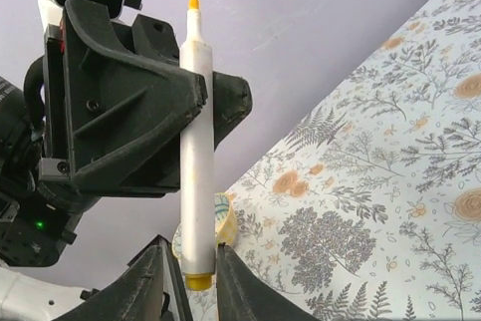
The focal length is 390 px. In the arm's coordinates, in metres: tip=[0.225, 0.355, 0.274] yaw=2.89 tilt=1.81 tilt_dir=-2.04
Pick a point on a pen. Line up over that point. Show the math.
Pen: at (196, 140)
Going straight down, the gripper lands at: (189, 255)
Gap right in the picture ≈ 0.028 m
Gap up in the picture ≈ 0.016 m
Picture right, in the arm's axes = (cos(yaw), sin(yaw)) = (cos(2.89), sin(2.89)) = (-0.969, 0.249)
Picture up, in the arm's axes = (-sin(yaw), cos(yaw)) = (-0.249, -0.969)
Move = gap right × picture right + gap up × picture up = 0.028 × (-0.969, 0.249) + 0.016 × (-0.249, -0.969) = (-0.031, -0.009) m
Goal = tip + move = (0.225, 0.355) + (-0.031, -0.009) = (0.194, 0.346) m
Length of the move = √((-0.031)² + (-0.009)²) = 0.032 m
Already lined up (within 0.02 m)? 0.032 ≥ 0.02, so no
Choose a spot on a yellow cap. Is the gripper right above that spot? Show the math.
Yellow cap: at (198, 282)
Going straight down, the gripper lands at: (189, 255)
Gap right in the picture ≈ 0.000 m
Gap up in the picture ≈ -0.012 m
Picture right, in the arm's axes = (cos(yaw), sin(yaw)) = (cos(2.89), sin(2.89)) = (-0.969, 0.249)
Picture up, in the arm's axes = (-sin(yaw), cos(yaw)) = (-0.249, -0.969)
Move = gap right × picture right + gap up × picture up = 0.000 × (-0.969, 0.249) + (-0.012) × (-0.249, -0.969) = (0.003, 0.012) m
Goal = tip + move = (0.225, 0.355) + (0.003, 0.012) = (0.228, 0.367) m
Length of the move = √(0.003² + 0.012²) = 0.012 m
Lined up (within 0.02 m)? 0.012 < 0.02, so yes
